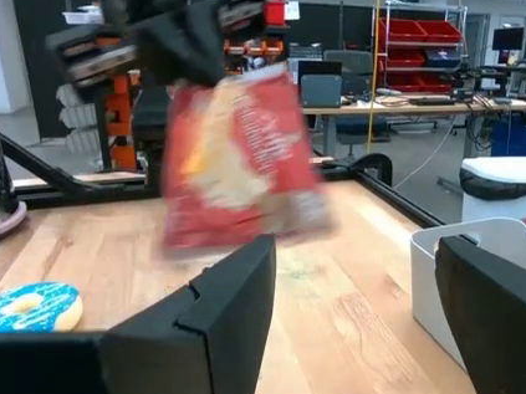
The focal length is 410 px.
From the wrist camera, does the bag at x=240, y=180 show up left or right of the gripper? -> It's left for the bag at x=240, y=180.
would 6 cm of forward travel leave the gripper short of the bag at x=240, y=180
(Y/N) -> Y
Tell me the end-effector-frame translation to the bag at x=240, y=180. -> Move the gripper 5.8 cm left, 3.1 cm down and 14.0 cm forward.
